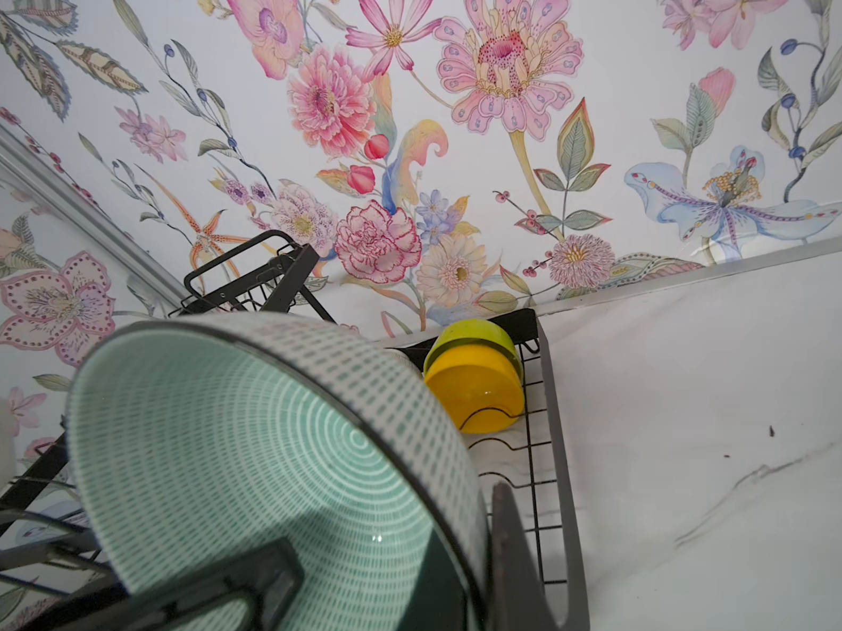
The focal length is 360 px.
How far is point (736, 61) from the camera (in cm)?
34.3
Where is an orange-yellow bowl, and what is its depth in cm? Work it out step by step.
Pixel: (472, 379)
Edges: (451, 348), (506, 427)
Size in pixels = sqrt((506 - 451)^2 + (427 - 348)^2) = 96 px
True size: about 10.7 cm
Depth = focal length * true size / size in pixels = 360 * 10.7 / 96 = 40.1 cm
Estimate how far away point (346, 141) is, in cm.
46.4
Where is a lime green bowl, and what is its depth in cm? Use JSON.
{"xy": [472, 330], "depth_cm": 38.4}
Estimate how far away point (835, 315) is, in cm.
33.7
